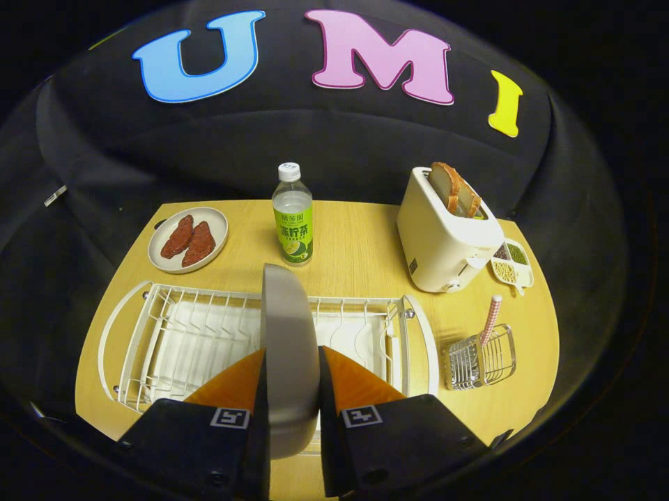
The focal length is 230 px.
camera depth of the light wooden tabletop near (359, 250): 46.6 centimetres.
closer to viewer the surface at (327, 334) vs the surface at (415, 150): The surface at (327, 334).
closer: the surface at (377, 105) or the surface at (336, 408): The surface at (336, 408).
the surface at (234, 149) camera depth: 47.4 centimetres.
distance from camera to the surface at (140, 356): 24.4 centimetres.
